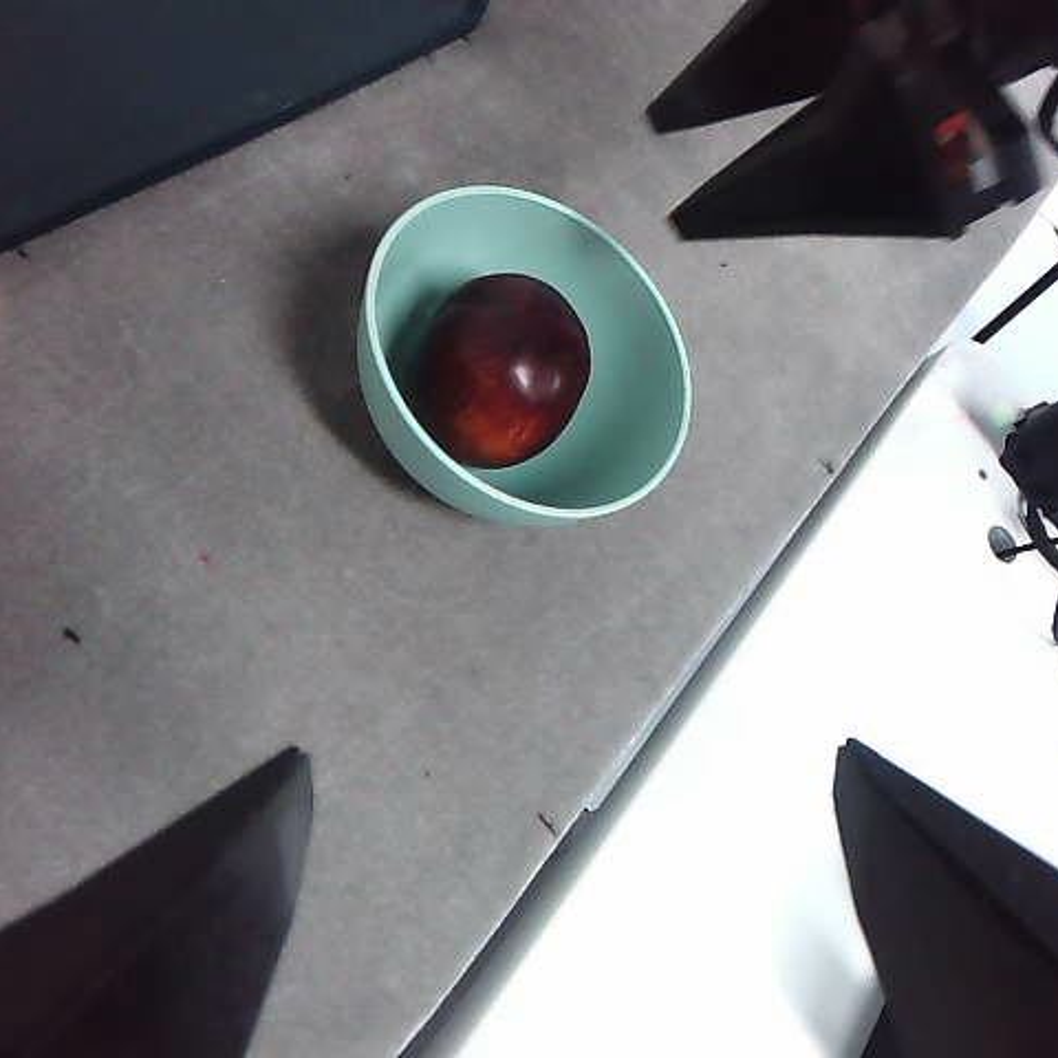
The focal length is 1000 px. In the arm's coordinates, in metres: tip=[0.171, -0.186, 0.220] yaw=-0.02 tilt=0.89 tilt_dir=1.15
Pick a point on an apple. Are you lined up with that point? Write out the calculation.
Apple: pixel (503, 358)
Spot straight below the gripper: (273, 907)
Gap right in the picture ≈ 0.040 m
Gap up in the picture ≈ 0.160 m
Picture right, in the arm's axes = (cos(yaw), sin(yaw)) = (cos(-0.02), sin(-0.02)) = (1.000, -0.020)
Picture up, in the arm's axes = (-sin(yaw), cos(yaw)) = (0.020, 1.000)
Move = gap right · picture right + gap up · picture up = 0.040 · (1.000, -0.020) + 0.160 · (0.020, 1.000) = (0.043, 0.159) m
Goal = tip + move = (0.171, -0.186) + (0.043, 0.159) = (0.214, -0.027) m
Length of the move = √(0.043² + 0.159²) = 0.165 m
Lined up (within 0.02 m)? 0.165 ≥ 0.02, so no
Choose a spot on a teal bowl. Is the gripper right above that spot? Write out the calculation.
Teal bowl: pixel (620, 441)
Spot straight below the gripper: (273, 907)
Gap right in the picture ≈ 0.099 m
Gap up in the picture ≈ 0.161 m
Picture right, in the arm's axes = (cos(yaw), sin(yaw)) = (cos(-0.02), sin(-0.02)) = (1.000, -0.020)
Picture up, in the arm's axes = (-sin(yaw), cos(yaw)) = (0.020, 1.000)
Move = gap right · picture right + gap up · picture up = 0.099 · (1.000, -0.020) + 0.161 · (0.020, 1.000) = (0.102, 0.159) m
Goal = tip + move = (0.171, -0.186) + (0.102, 0.159) = (0.273, -0.027) m
Length of the move = √(0.102² + 0.159²) = 0.189 m
Lined up (within 0.02 m)? 0.189 ≥ 0.02, so no
